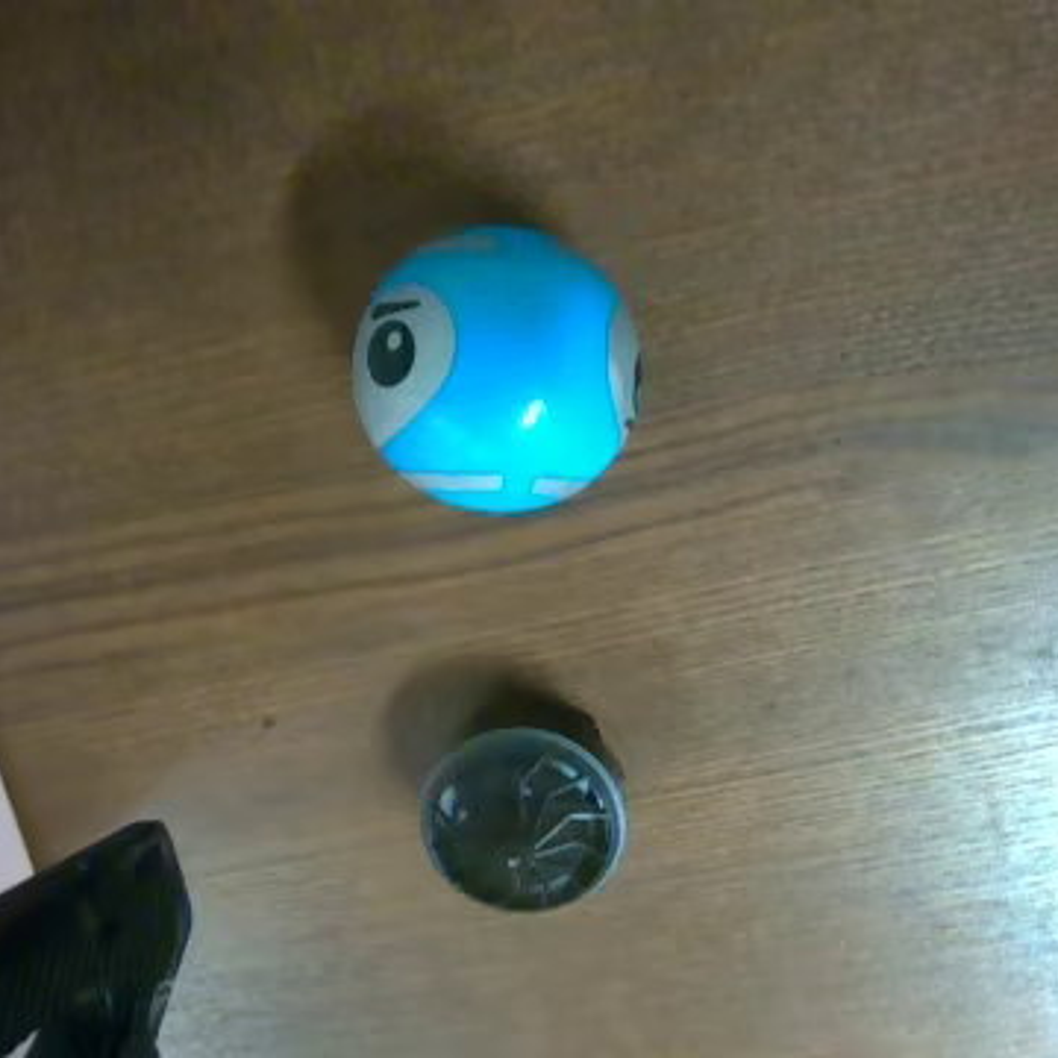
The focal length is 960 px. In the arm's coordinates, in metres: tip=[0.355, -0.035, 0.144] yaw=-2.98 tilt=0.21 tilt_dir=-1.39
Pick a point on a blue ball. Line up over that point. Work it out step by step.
Blue ball: pixel (498, 339)
Where the gripper would land: (650, 529)
Offset right in the picture ≈ -0.028 m
Offset up in the picture ≈ 0.049 m
Picture right, in the arm's axes = (cos(yaw), sin(yaw)) = (cos(-2.98), sin(-2.98)) = (-0.987, -0.161)
Picture up, in the arm's axes = (-sin(yaw), cos(yaw)) = (0.161, -0.987)
Move = offset right × picture right + offset up × picture up = -0.028 × (-0.987, -0.161) + 0.049 × (0.161, -0.987) = (0.036, -0.044) m
Goal = tip + move = (0.355, -0.035) + (0.036, -0.044) = (0.391, -0.079) m
Distance to move = √(0.036² + (-0.044)²) = 0.057 m
Lined up before moving (within 0.02 m)? 0.057 ≥ 0.02, so no
